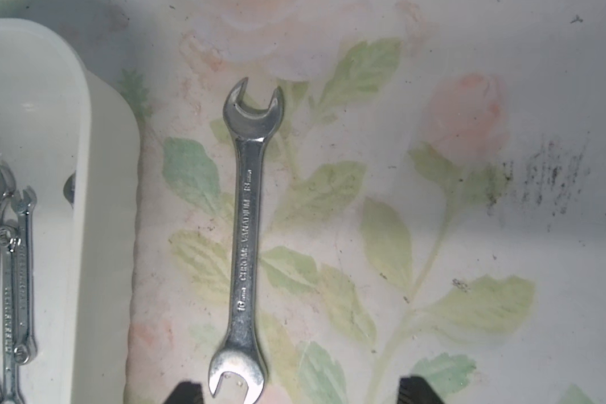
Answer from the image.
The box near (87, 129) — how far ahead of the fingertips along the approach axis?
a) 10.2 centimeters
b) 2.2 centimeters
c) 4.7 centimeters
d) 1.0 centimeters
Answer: a
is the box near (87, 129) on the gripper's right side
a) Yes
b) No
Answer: b
